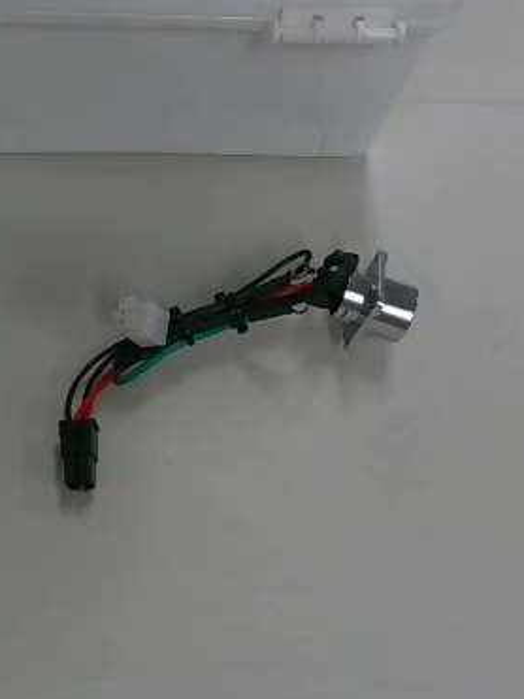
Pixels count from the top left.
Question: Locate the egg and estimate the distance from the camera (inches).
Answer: No egg in this image

Question: Point to the harness, then give the depth in inches.
Answer: (210,321), 11.8 in

